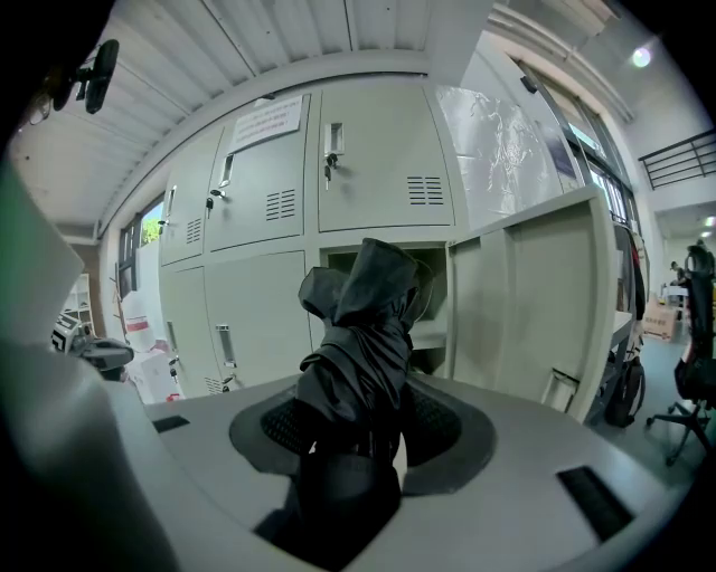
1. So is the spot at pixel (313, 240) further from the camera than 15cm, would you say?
Yes.
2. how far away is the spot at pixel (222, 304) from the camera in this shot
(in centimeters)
34.3cm.
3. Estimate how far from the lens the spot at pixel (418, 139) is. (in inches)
11.2in.
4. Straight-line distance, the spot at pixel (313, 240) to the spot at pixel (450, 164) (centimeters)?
32.6cm.
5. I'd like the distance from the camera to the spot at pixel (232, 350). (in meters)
0.346m.
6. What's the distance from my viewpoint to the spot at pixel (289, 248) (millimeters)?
319mm.
